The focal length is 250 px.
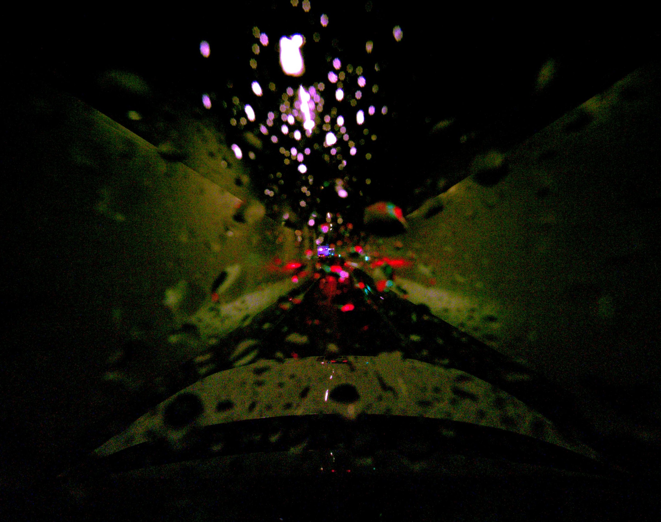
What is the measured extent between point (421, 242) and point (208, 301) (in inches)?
229

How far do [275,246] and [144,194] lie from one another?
21.3ft

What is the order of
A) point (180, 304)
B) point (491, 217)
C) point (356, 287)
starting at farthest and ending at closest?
point (356, 287) > point (491, 217) > point (180, 304)

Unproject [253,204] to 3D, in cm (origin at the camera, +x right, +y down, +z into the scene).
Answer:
(-220, -158, 724)

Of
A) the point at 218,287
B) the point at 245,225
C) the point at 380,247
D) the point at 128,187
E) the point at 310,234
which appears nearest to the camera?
the point at 128,187

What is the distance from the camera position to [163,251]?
3.41 m

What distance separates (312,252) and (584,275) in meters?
21.4

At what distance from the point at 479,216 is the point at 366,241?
1711cm

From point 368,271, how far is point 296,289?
31.2ft

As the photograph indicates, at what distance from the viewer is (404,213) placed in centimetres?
910

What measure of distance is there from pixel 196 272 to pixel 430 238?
18.4ft

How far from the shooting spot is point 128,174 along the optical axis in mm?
2891

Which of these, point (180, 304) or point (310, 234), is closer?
point (180, 304)

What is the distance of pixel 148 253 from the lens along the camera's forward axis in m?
3.16

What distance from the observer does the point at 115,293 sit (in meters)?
2.67

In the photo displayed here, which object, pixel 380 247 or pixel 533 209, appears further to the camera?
pixel 380 247

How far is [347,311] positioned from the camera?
24.5ft

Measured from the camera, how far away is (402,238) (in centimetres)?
964

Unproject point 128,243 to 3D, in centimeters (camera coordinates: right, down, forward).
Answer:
(-227, -20, 287)

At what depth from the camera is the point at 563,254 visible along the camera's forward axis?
2777mm

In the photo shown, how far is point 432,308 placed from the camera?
6795 mm

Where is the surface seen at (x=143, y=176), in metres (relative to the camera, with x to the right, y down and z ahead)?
(-2.28, -1.02, 3.11)

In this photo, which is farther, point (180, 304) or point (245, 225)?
point (245, 225)
